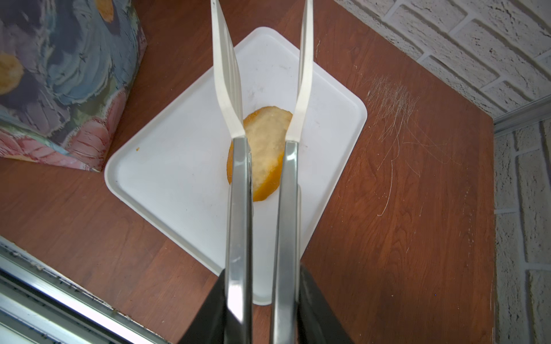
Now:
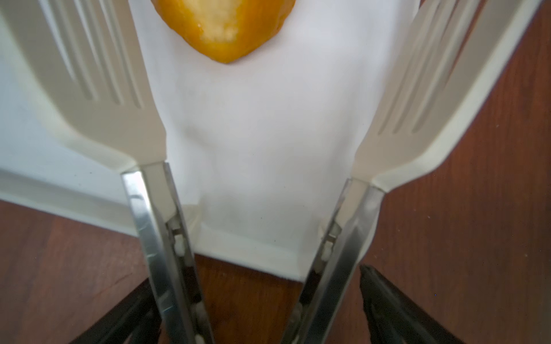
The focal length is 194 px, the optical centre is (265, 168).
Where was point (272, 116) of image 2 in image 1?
[258, 226]
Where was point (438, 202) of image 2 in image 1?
[321, 289]
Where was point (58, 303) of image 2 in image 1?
[155, 276]
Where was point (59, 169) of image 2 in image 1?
[174, 223]
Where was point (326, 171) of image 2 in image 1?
[273, 257]
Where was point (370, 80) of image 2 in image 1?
[303, 223]
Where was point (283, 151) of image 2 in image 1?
[258, 243]
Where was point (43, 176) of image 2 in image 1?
[168, 224]
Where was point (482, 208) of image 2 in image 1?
[342, 300]
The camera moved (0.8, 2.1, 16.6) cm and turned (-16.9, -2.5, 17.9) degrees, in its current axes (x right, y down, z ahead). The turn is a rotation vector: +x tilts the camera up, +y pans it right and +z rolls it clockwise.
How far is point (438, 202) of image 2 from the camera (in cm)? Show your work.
Match in image 1: (321, 289)
Lens distortion: small, but non-square pixels can throw off triangulation
Depth by eye ≈ 12.5 cm
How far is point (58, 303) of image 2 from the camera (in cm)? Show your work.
Match in image 1: (155, 276)
Lens distortion: small, but non-square pixels can throw off triangulation
Depth by eye ≈ 8.7 cm
